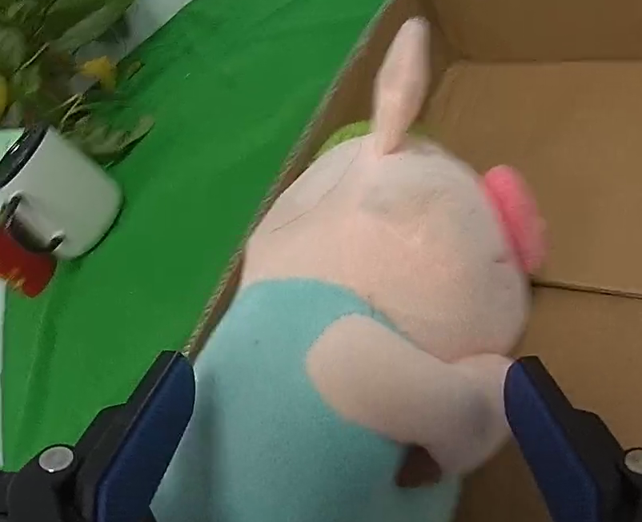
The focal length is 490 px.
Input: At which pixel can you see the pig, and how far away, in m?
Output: (345, 392), 0.114 m
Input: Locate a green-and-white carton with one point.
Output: Not found.
